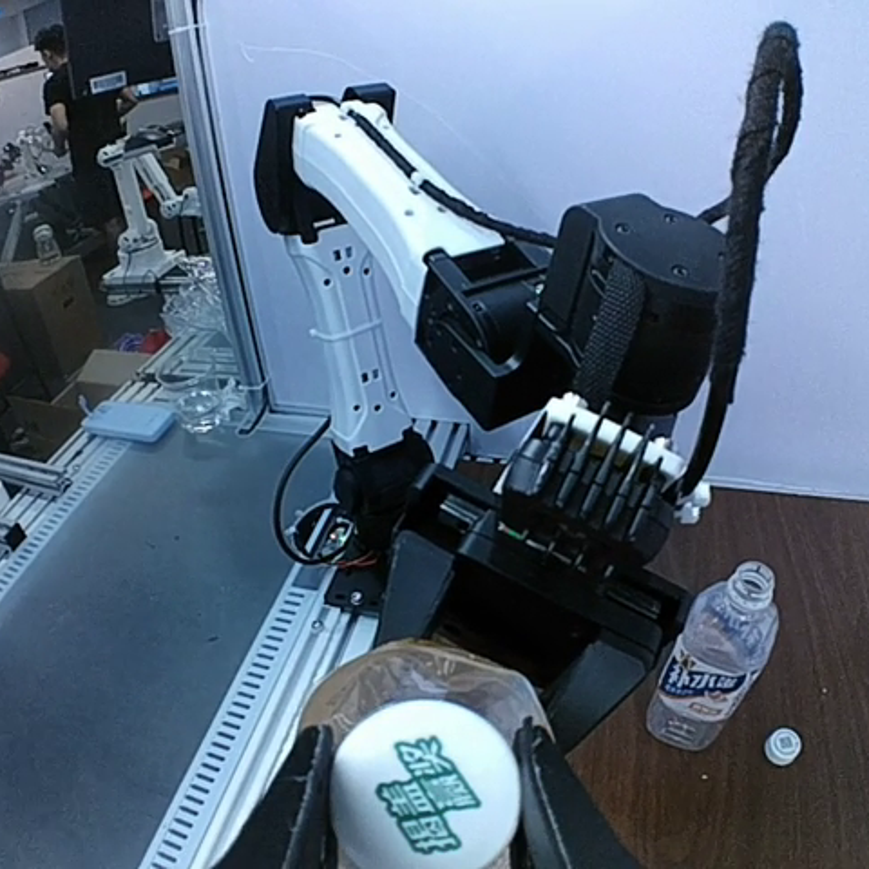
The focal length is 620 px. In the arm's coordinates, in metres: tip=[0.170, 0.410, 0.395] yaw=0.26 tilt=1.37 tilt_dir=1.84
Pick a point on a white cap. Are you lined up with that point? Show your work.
White cap: at (426, 777)
Spot straight below the gripper: (422, 760)
Gap right in the picture ~ 0.001 m
Gap up in the picture ~ -0.009 m
Picture right, in the arm's axes = (cos(yaw), sin(yaw)) = (cos(0.26), sin(0.26)) = (0.966, 0.257)
Picture up, in the arm's axes = (-sin(yaw), cos(yaw)) = (-0.257, 0.966)
Move = gap right * picture right + gap up * picture up = 0.001 * (0.966, 0.257) + (-0.009) * (-0.257, 0.966) = (0.003, -0.008) m
Target = tip + move = (0.170, 0.410) + (0.003, -0.008) = (0.173, 0.402) m
Length of the move = sqrt(0.003**2 + (-0.008)**2) = 0.009 m
Lined up (within 0.02 m)? 0.009 < 0.02, so yes
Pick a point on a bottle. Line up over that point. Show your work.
Bottle: at (723, 650)
Spot straight below the gripper: (422, 760)
Gap right in the picture ~ 0.190 m
Gap up in the picture ~ 0.157 m
Picture right, in the arm's axes = (cos(yaw), sin(yaw)) = (cos(0.26), sin(0.26)) = (0.966, 0.257)
Picture up, in the arm's axes = (-sin(yaw), cos(yaw)) = (-0.257, 0.966)
Move = gap right * picture right + gap up * picture up = 0.190 * (0.966, 0.257) + 0.157 * (-0.257, 0.966) = (0.143, 0.200) m
Target = tip + move = (0.170, 0.410) + (0.143, 0.200) = (0.313, 0.610) m
Length of the move = sqrt(0.143**2 + 0.200**2) = 0.246 m
Lined up already (within 0.02 m)? 0.246 >= 0.02, so no
